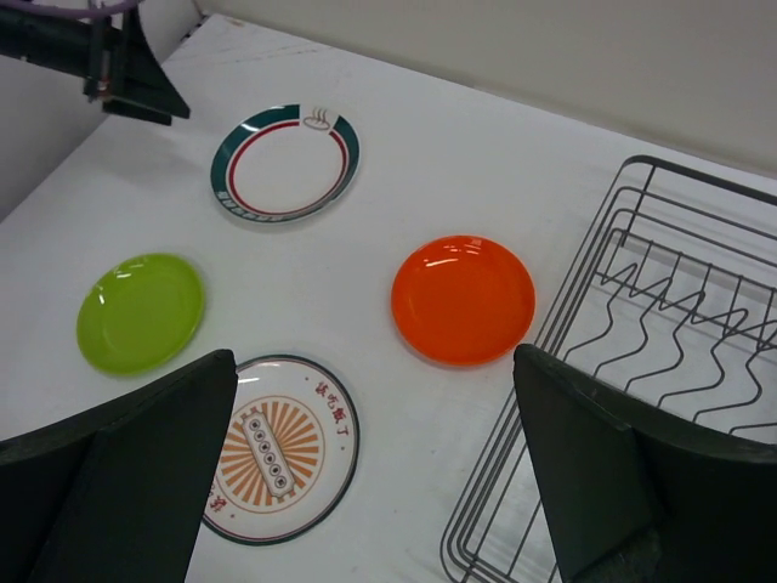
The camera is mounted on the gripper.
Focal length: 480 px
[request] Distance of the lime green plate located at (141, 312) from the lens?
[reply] It's roughly 55.4 centimeters from the lens.
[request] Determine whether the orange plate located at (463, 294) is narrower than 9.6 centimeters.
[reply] No.
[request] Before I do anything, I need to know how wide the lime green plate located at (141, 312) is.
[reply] Roughly 15.2 centimeters.
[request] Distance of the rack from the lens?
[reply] It's about 49.6 centimeters away.
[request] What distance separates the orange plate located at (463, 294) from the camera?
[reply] Depth: 52.1 centimeters.
